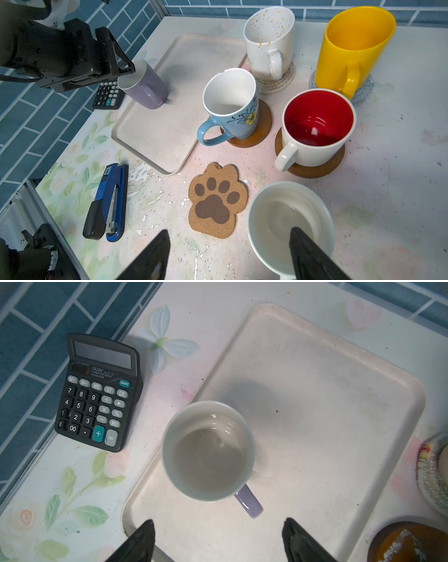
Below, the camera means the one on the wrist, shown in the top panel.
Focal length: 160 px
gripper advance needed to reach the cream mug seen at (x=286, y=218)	109 mm.
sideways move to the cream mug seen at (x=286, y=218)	92 mm right.
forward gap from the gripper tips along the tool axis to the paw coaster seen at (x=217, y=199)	159 mm.
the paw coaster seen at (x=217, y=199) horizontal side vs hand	Left.
